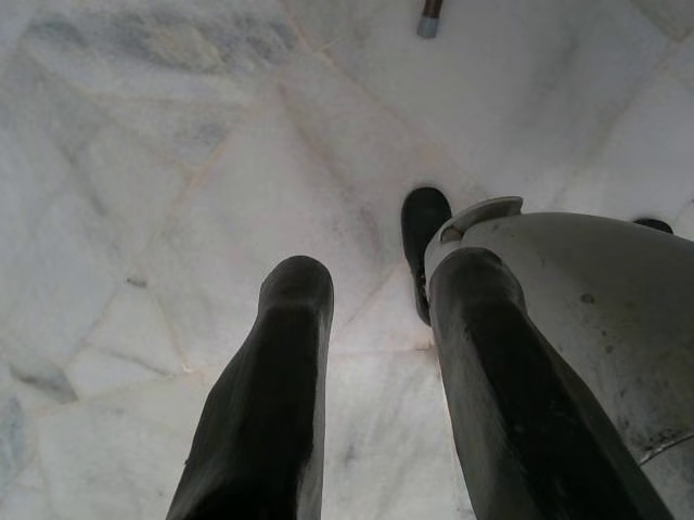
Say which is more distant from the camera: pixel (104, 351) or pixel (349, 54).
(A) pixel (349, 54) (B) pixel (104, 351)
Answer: B
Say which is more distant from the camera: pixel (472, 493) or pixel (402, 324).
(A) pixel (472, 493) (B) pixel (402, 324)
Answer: B
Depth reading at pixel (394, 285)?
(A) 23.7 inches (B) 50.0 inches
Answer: A
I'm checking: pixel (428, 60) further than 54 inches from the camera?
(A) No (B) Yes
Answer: A
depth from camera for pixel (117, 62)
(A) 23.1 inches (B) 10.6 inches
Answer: A
